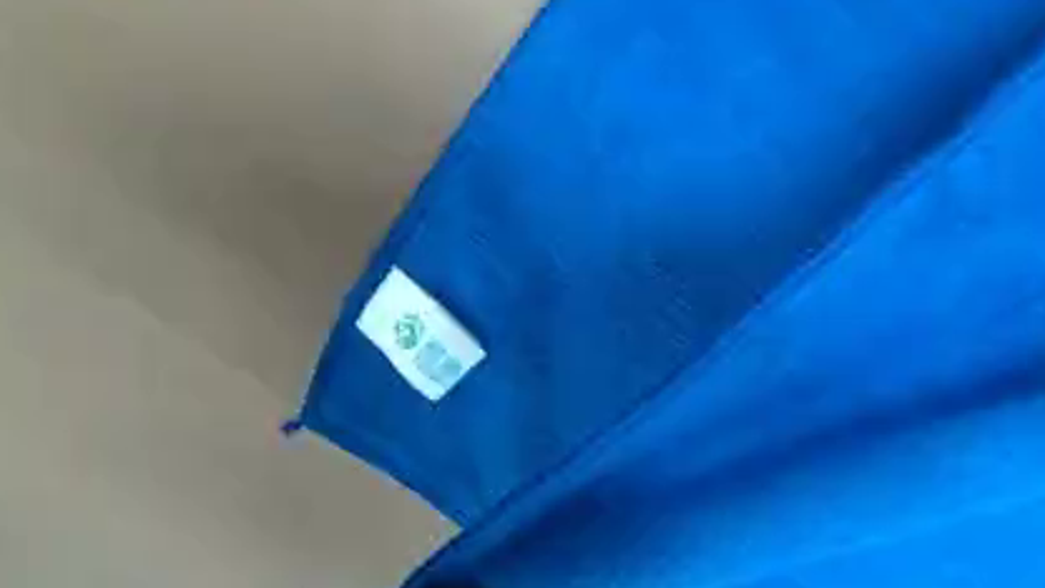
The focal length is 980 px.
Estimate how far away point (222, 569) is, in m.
0.313
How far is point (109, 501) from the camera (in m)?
0.309
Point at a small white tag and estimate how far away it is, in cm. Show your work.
Position in the image: (403, 322)
Opposite edges: (375, 295), (459, 379)
Span in the image = sqrt((459 - 375)**2 + (379 - 295)**2) = 119 px
True span ~ 3.3 cm
Depth = focal length * true span / span in the image = 980 * 3.3 / 119 = 27.2 cm
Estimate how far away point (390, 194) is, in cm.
26.4
